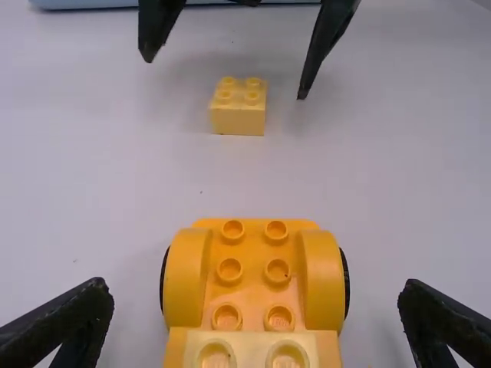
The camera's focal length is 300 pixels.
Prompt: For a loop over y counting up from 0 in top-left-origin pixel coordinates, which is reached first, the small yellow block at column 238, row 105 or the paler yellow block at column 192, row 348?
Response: the small yellow block

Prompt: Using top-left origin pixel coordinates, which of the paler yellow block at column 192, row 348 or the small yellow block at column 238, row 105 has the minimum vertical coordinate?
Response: the small yellow block

